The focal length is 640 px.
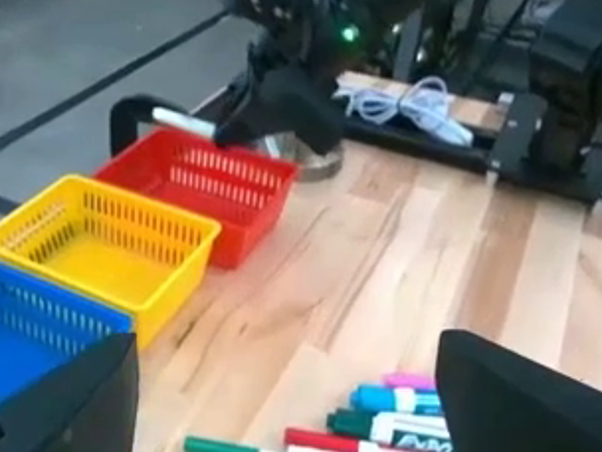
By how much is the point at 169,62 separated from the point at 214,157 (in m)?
2.619

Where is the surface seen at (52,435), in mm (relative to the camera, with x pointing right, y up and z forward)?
(-27, -22, 66)

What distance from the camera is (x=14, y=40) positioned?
3.141 meters

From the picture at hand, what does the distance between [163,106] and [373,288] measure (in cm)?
31.5

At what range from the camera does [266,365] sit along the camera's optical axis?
45.9 cm

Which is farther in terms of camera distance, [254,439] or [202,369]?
[202,369]

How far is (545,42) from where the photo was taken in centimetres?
61.3

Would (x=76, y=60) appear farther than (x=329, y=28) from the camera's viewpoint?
Yes

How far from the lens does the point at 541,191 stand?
69.1 centimetres

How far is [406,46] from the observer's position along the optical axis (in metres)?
2.015

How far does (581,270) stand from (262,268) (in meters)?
0.280

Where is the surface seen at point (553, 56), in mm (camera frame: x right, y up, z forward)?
(225, 152, 607)

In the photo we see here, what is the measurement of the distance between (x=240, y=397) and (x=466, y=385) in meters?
0.354

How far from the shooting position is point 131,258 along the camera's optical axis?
1.751ft

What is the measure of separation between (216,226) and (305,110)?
0.119m

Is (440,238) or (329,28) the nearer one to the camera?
(329,28)

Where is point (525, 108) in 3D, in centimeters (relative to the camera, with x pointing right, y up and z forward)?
(25.9, 13.6, 78.2)

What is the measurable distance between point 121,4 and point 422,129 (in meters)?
3.363

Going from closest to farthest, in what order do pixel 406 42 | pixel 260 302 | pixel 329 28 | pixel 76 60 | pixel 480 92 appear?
pixel 329 28 < pixel 260 302 < pixel 406 42 < pixel 480 92 < pixel 76 60

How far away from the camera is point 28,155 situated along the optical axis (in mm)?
2273

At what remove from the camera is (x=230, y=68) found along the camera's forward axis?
3.053m

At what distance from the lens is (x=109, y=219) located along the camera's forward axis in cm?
53.4

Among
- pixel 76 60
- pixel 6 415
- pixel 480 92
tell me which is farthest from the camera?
pixel 76 60
